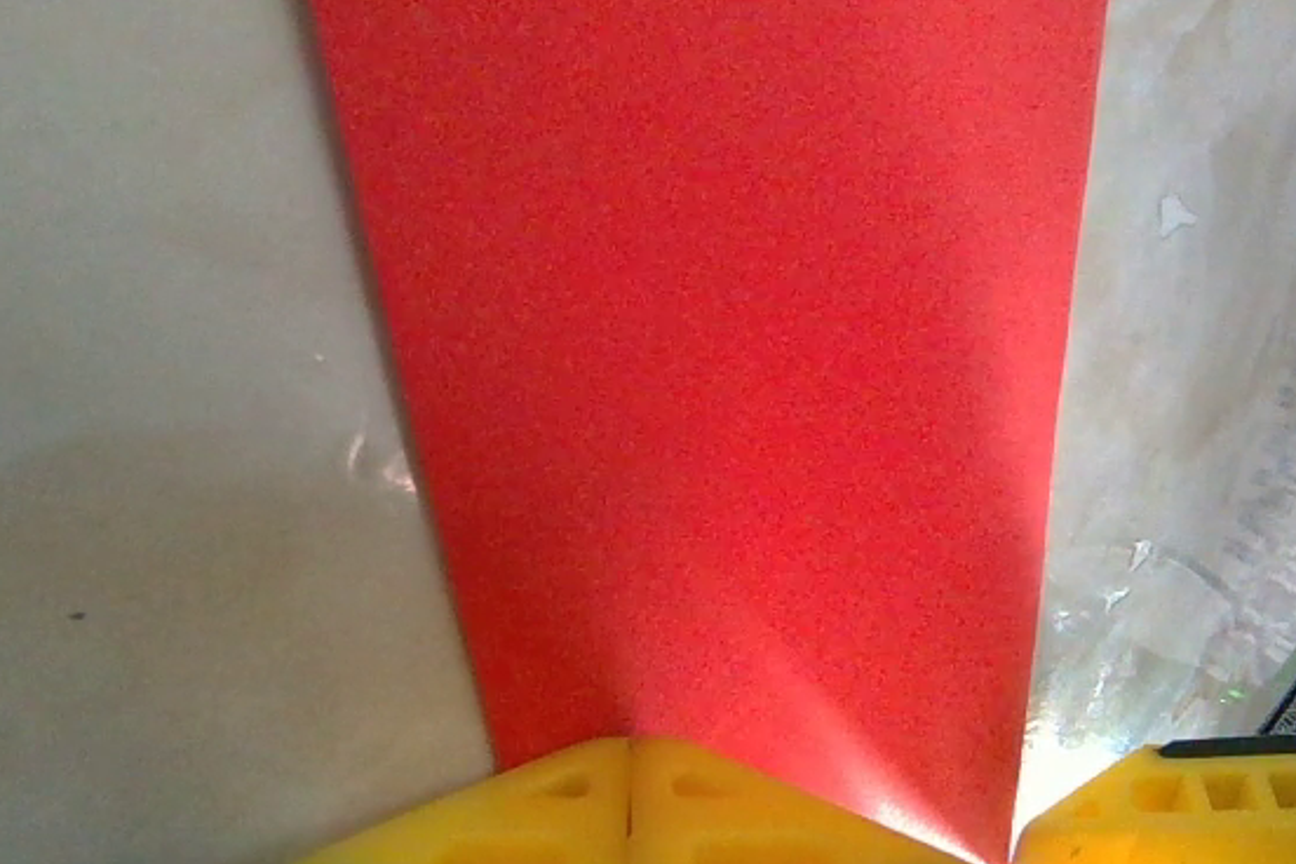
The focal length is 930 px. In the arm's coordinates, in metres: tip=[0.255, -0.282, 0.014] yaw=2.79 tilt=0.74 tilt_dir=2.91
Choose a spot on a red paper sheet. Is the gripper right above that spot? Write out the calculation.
Red paper sheet: at (717, 156)
Going straight down, the gripper lands at: (623, 779)
Gap right in the image ≈ 0.008 m
Gap up in the image ≈ 0.060 m
Image right, in the arm's axes = (cos(yaw), sin(yaw)) = (cos(2.79), sin(2.79)) = (-0.939, 0.344)
Image up, in the arm's axes = (-sin(yaw), cos(yaw)) = (-0.344, -0.939)
Move = gap right × image right + gap up × image up = 0.008 × (-0.939, 0.344) + 0.060 × (-0.344, -0.939) = (-0.028, -0.054) m
New position = tip + move = (0.255, -0.282) + (-0.028, -0.054) = (0.227, -0.336) m
Length of the move = √((-0.028)² + (-0.054)²) = 0.061 m
Lined up (within 0.02 m)? 0.061 ≥ 0.02, so no
